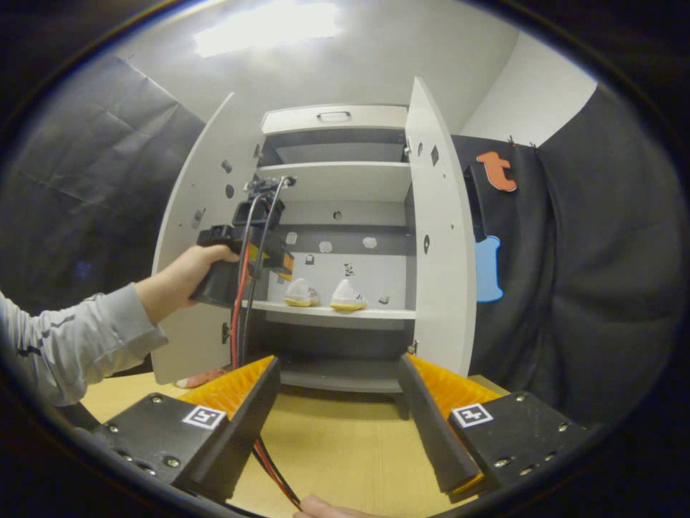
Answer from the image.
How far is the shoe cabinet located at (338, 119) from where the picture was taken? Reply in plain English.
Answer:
The camera is separated from the shoe cabinet located at (338, 119) by 63.9 cm.
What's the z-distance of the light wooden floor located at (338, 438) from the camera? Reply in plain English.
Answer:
As far as I can tell, the light wooden floor located at (338, 438) is 35.6 cm from the camera.
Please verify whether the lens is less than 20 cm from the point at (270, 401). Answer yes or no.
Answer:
yes
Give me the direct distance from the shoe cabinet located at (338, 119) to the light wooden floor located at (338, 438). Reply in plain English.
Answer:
The segment joining the shoe cabinet located at (338, 119) and the light wooden floor located at (338, 438) has a length of 101.7 cm.
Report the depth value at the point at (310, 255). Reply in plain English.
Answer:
In camera coordinates, the point at (310, 255) has a depth of 84.7 cm.
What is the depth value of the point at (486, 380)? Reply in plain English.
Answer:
The distance between the camera and the point at (486, 380) comes out to 68.6 cm.
